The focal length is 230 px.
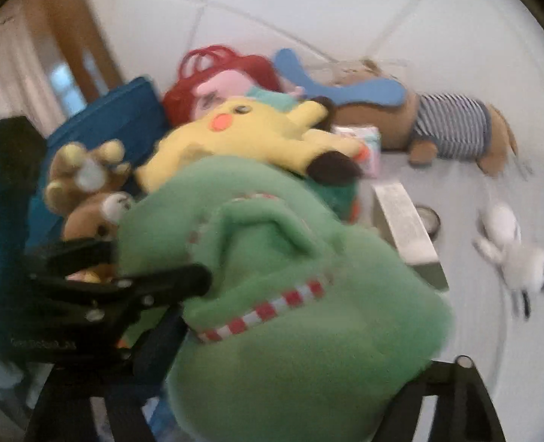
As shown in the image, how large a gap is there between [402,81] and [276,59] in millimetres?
273

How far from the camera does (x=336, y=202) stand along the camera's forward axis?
0.754 feet

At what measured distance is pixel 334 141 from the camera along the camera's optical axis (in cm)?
29.1

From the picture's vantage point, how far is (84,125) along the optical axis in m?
0.321

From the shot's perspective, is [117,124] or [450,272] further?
[117,124]

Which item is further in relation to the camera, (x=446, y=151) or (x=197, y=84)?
(x=197, y=84)

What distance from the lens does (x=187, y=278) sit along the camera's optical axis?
0.315ft

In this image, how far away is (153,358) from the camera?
6.4 centimetres

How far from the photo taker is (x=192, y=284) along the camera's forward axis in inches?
3.76

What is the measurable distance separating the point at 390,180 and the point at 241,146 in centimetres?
26.0

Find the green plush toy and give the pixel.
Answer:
[291, 308]

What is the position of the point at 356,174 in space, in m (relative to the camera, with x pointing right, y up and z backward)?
(0.076, 0.043, -0.199)

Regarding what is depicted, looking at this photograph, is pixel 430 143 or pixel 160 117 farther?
pixel 160 117

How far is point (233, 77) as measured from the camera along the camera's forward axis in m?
0.334

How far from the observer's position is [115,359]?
2.39 inches

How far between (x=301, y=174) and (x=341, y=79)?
27.4 cm

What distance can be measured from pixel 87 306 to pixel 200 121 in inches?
10.19

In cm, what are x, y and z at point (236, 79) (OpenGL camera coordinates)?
(-5.6, 23.8, -33.5)
